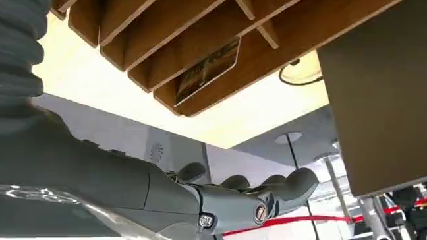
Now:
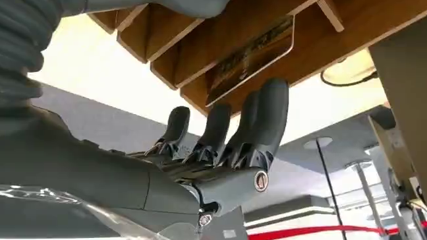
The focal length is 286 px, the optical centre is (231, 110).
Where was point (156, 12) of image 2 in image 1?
[132, 31]
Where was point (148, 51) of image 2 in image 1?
[126, 61]
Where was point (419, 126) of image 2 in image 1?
[349, 119]
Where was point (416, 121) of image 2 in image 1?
[347, 115]
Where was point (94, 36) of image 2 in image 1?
[72, 43]
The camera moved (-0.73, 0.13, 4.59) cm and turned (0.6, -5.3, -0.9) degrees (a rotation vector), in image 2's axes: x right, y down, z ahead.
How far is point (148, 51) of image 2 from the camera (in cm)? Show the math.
Match in image 1: (126, 61)
Lens distortion: small
With the camera's turn undone = (126, 61) rotated by (-0.6, 5.3, 0.9) degrees = (156, 64)
Shift in y = 64 - 51 = 13 px
Pixels from centre = 64 - 110 = -46 px
Depth = (focal length * move down - pixels from centre * move ahead) / shift = (286 * 0.13 - (-46) * 4.59) / 13 = (37.18 - (-211.14)) / 13 = 248.32 / 13 = 19.1 cm
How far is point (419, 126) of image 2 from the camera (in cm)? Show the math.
Match in image 1: (349, 119)
Lens distortion: small
With the camera's turn undone = (349, 119) rotated by (-0.6, 5.3, 0.9) degrees = (381, 125)
Shift in x = 381 - 419 = -38 px
Pixels from centre = 381 - 231 = 150 px
Depth = (focal length * move right - pixels from centre * move ahead) / shift = (286 * (-0.73) - 150 * 4.59) / (-38) = (-208.78 - 688.5) / (-38) = -897.28 / (-38) = 23.6 cm
